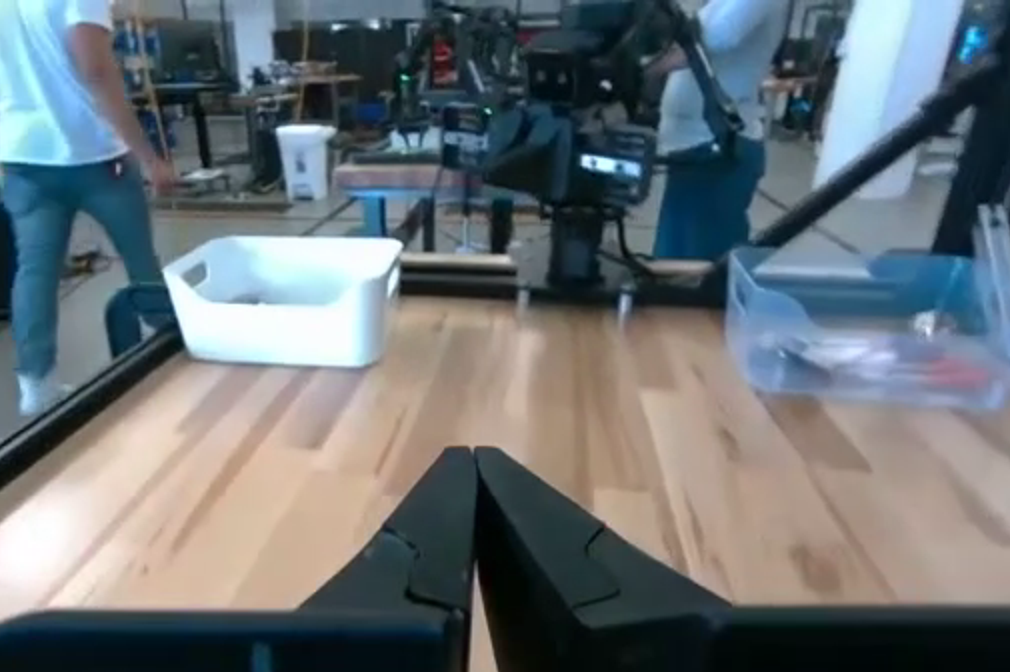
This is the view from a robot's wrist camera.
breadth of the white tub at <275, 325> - 188 mm
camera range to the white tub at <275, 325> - 547 mm
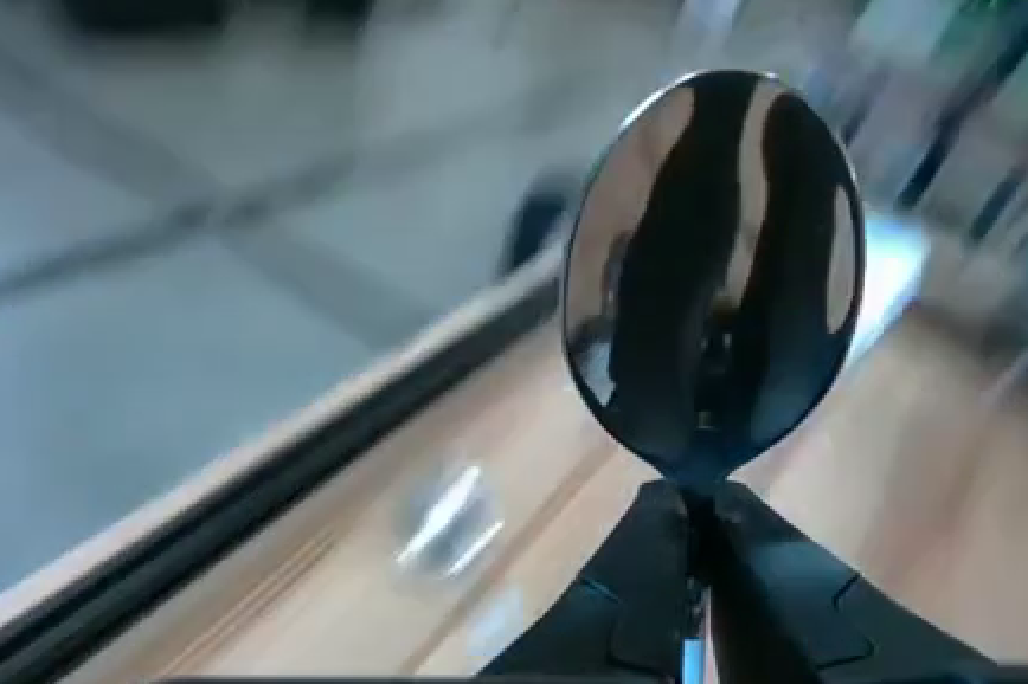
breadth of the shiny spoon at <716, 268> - 44 mm
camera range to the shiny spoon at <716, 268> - 94 mm
